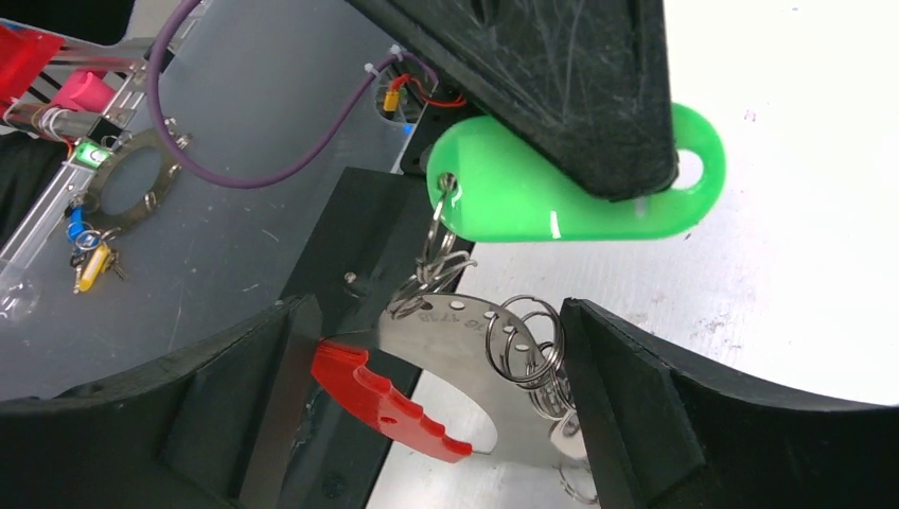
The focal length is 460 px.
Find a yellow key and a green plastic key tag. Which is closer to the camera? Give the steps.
Yellow key: pixel (94, 267), depth ≈ 45.2 cm
Green plastic key tag: pixel (516, 202), depth ≈ 7.8 cm
Compare the depths: 7.8 < 45.2
Closer: green plastic key tag
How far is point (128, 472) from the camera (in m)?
0.062
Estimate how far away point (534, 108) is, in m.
0.068
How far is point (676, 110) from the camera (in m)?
0.069
